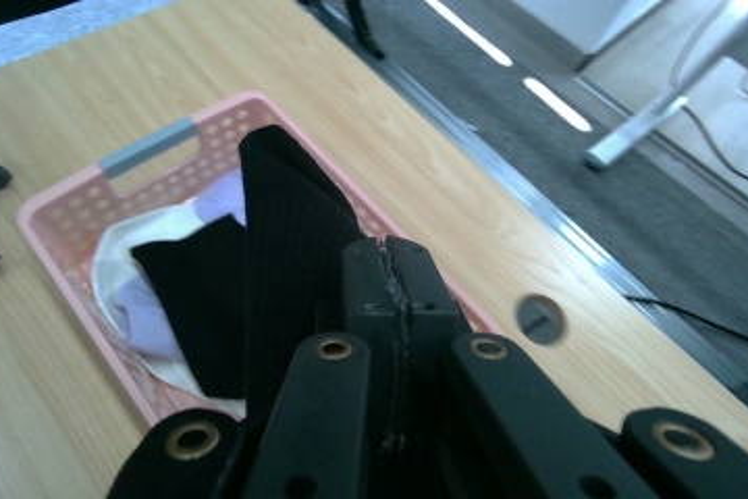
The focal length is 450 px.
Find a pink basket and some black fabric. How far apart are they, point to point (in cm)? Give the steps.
Pink basket: pixel (65, 217), depth ~ 33.5 cm
Black fabric: pixel (194, 271), depth ~ 35.7 cm
Gap in the image plane ~ 9.8 cm
Depth gap = 35.7 - 33.5 = 2.2 cm
Distance = sqrt(gap in the image plane**2 + depth gap**2) = sqrt(9.8**2 + 2.2**2) = 10.0 cm
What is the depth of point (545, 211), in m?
1.195
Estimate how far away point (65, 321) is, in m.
0.361
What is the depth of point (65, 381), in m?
0.341
